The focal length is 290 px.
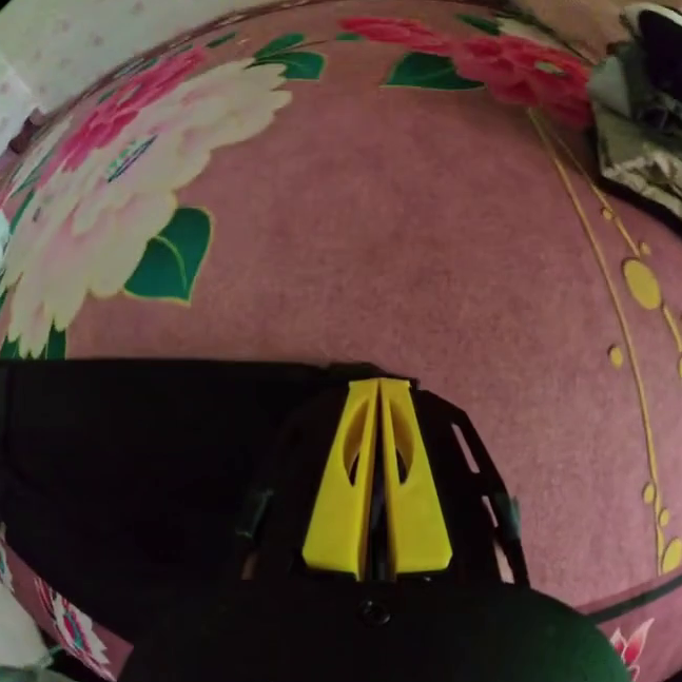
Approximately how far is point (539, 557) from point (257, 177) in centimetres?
40.5

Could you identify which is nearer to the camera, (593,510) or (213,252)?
(593,510)

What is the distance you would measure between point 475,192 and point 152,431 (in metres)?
0.337

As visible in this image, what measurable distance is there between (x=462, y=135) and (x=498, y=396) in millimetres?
282

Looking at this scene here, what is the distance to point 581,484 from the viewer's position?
0.144m

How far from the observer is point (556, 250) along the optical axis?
207 mm

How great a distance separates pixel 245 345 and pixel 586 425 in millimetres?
256

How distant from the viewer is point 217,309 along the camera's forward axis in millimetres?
228

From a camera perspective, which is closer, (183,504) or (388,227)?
(183,504)

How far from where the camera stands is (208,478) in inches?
7.11

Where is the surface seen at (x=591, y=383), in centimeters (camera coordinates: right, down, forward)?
(18.3, 2.4, 16.7)

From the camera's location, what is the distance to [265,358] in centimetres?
20.7

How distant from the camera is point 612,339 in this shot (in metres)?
0.174

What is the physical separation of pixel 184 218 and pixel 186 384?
0.584 feet

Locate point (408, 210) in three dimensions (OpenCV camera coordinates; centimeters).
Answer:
(5.4, -11.2, 23.6)

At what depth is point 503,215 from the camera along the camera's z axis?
225 mm

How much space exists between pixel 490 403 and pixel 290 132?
0.349 m

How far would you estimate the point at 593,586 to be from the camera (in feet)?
0.372

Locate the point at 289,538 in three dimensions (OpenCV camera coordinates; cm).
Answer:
(-1.3, 4.5, 5.9)

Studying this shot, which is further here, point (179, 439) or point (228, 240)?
point (228, 240)

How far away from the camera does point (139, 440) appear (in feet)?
0.650
